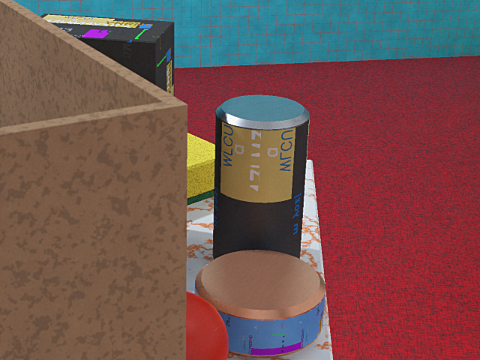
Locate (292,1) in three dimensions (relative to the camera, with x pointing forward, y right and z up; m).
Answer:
(3.438, 0.215, 0.723)

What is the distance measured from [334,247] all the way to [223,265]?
1.51 meters

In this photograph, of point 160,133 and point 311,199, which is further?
point 311,199

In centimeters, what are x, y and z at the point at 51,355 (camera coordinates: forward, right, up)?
(29.4, -6.6, -6.1)

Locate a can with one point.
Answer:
(265,301)

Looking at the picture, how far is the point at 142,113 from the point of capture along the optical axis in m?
0.28

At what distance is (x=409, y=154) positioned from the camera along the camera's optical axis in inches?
103.54

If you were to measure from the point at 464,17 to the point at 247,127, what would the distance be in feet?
10.87

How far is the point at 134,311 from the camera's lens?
1.007 ft

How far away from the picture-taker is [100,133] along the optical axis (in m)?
0.27

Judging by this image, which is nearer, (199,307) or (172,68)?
(199,307)

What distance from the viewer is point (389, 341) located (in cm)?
168.7

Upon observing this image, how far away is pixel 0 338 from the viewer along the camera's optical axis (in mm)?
281

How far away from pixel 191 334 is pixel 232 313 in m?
0.06

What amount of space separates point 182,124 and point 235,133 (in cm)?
28.4

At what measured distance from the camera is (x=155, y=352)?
1.048 ft

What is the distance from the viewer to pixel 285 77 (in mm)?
3348

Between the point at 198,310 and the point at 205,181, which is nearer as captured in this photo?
the point at 198,310
